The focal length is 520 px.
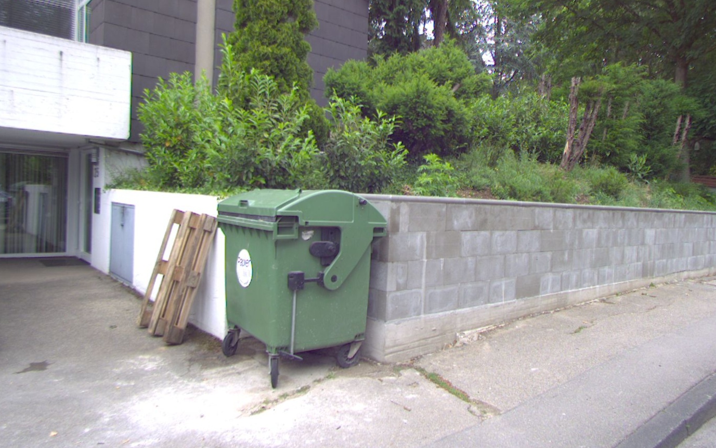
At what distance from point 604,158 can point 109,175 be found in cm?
1147

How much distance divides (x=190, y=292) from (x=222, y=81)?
205 centimetres

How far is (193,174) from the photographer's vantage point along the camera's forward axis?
7165 millimetres

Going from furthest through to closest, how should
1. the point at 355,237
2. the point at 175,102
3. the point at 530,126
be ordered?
1. the point at 530,126
2. the point at 175,102
3. the point at 355,237

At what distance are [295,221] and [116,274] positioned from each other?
5.15 meters

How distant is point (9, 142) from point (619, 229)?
1048 cm

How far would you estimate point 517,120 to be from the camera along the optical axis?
1195cm

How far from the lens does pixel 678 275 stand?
8.87m

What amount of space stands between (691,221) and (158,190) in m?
8.96

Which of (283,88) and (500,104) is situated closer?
(283,88)

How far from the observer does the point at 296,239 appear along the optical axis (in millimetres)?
3864

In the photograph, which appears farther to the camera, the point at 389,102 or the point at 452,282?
the point at 389,102

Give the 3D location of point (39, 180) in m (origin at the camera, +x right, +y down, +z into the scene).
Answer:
(-6.19, -0.82, 10.19)

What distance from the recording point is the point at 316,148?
20.8 ft

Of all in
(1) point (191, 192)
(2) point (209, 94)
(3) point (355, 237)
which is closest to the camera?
(3) point (355, 237)

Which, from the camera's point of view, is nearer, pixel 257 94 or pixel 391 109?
pixel 257 94

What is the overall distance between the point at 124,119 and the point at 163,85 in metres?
0.93

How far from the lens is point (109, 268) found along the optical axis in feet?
26.7

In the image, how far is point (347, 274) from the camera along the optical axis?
4.03 meters

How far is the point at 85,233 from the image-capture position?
32.7 feet

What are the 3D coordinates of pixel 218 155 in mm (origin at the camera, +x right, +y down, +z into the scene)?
(-1367, -648, 5099)

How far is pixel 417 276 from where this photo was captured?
4678mm

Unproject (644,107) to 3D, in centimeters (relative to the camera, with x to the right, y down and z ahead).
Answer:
(809, -316, 1432)
